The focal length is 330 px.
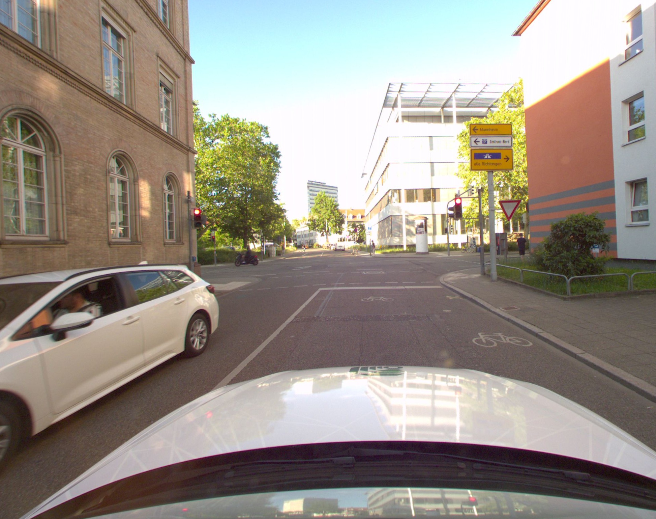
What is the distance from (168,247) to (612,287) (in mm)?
14517

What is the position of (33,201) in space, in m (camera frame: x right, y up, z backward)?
(-6.58, 1.33, -8.40)

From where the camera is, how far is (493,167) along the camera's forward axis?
10307mm

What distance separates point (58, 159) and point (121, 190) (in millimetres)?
2969

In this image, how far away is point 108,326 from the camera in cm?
372

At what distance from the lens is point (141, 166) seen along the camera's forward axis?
12.0 m

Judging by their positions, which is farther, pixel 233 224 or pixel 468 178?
pixel 233 224

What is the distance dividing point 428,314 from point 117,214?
9.89 m

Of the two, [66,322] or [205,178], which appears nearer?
[66,322]

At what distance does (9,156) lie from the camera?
7.90 m

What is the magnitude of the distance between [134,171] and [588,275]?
1360cm

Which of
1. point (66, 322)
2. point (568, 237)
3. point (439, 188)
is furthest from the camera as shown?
point (439, 188)

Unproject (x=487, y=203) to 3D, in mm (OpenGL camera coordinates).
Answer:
(19702, 6709, -37444)

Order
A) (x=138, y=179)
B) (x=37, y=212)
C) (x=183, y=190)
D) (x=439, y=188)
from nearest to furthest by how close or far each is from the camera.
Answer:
1. (x=37, y=212)
2. (x=138, y=179)
3. (x=183, y=190)
4. (x=439, y=188)

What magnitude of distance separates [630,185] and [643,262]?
8.62ft

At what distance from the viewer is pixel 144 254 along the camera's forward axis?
12034mm

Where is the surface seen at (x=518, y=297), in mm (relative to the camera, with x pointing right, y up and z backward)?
(4881, -957, -7766)

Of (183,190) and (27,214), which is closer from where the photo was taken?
(27,214)

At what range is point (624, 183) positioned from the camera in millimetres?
9926

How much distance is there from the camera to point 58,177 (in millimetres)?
8686

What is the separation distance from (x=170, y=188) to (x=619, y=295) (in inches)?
619

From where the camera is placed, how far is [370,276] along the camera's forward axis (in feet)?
47.8

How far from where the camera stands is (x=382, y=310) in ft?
24.4
